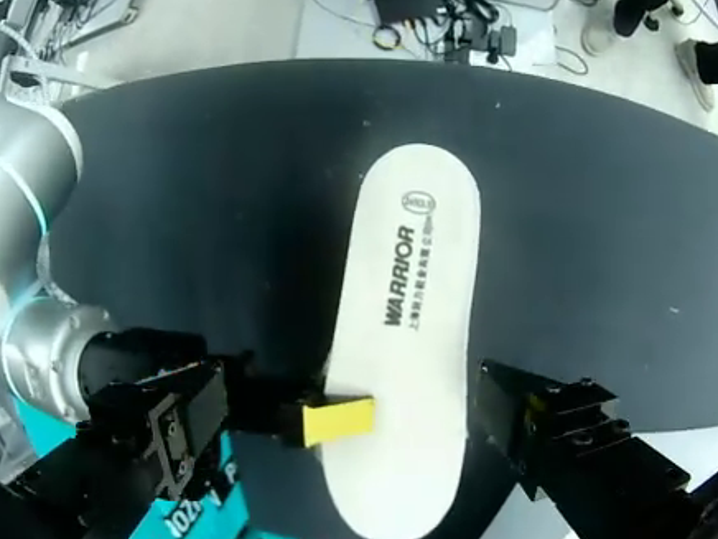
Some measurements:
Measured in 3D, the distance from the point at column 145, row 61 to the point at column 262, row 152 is 54 inches.
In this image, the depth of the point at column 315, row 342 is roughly 14 inches.
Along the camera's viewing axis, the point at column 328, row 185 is 13 inches out.
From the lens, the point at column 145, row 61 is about 43 inches away.
